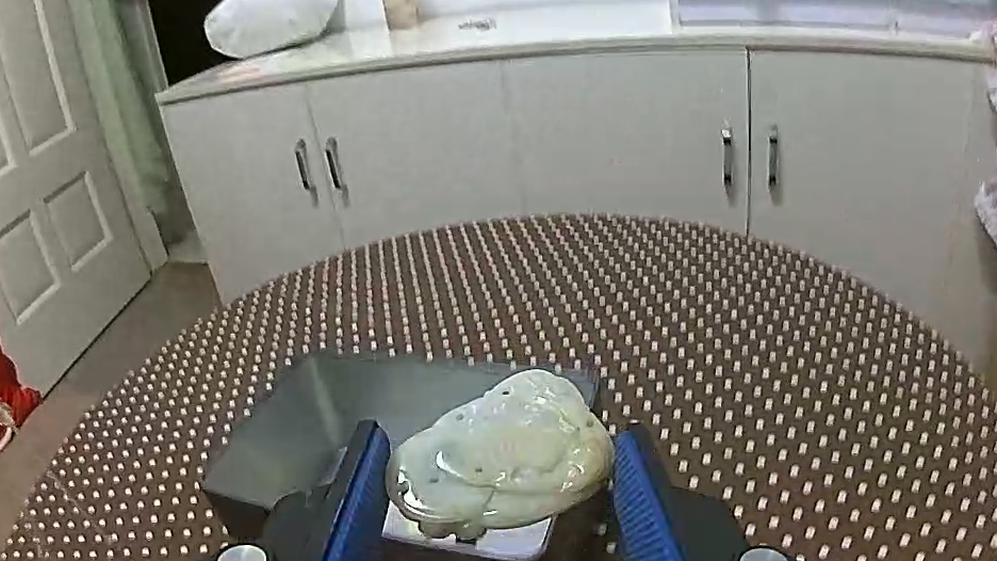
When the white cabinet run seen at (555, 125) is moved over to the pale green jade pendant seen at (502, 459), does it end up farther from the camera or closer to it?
Closer
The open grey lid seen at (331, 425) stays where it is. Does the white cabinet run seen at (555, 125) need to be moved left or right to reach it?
Left
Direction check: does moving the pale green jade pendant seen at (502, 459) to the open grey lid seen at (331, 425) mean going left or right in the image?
Left
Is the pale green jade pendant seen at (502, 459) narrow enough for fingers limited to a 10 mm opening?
No
